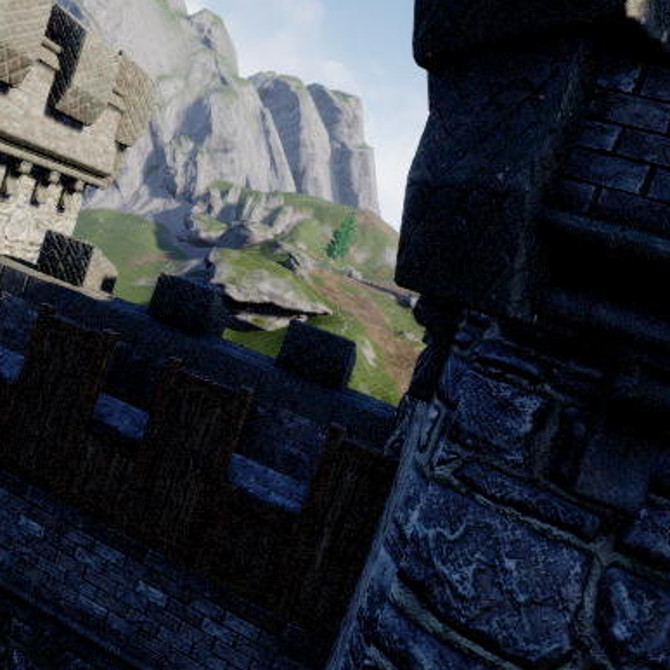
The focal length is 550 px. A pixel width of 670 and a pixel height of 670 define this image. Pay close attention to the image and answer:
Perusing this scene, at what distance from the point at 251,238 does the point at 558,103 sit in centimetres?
7637

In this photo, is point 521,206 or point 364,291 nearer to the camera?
point 521,206

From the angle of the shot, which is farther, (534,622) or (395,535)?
(395,535)

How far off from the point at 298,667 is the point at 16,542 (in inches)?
157

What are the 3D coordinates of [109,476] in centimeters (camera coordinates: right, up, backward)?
(-278, -171, -669)

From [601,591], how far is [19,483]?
6864mm

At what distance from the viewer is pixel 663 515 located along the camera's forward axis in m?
3.32

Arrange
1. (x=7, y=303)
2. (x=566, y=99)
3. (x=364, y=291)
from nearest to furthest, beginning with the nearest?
(x=566, y=99) → (x=7, y=303) → (x=364, y=291)

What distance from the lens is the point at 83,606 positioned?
23.4 ft

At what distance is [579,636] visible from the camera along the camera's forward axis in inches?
135

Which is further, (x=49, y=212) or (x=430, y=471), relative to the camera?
(x=49, y=212)

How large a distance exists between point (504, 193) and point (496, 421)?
1367mm

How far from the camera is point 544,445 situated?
339 cm

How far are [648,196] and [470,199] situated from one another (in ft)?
2.63

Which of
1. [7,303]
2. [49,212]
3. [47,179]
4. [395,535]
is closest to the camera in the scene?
[395,535]

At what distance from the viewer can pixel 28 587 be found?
7253 millimetres

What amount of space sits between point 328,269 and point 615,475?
238 feet

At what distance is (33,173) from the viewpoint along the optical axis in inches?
482

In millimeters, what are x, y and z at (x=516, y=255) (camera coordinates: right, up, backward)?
(875, 409, -2814)

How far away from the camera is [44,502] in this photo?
23.4ft

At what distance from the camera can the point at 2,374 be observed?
721 centimetres

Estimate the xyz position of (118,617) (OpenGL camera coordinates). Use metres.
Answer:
(-2.76, -3.51, -7.05)

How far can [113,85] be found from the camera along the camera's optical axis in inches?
516
